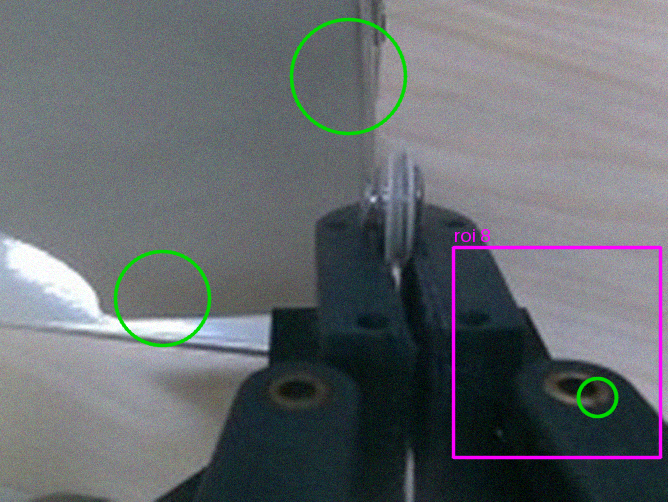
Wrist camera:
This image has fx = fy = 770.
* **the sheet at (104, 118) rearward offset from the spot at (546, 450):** 2.2 in.
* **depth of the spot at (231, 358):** 9.5 in.
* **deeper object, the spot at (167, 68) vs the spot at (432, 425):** The spot at (167, 68).
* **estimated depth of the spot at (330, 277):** 3.7 in.
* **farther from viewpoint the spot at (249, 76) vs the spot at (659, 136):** The spot at (659, 136).
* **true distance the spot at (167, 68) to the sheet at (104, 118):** 0.7 in.
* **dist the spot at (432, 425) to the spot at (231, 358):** 6.4 in.
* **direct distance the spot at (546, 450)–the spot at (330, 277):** 1.4 in.
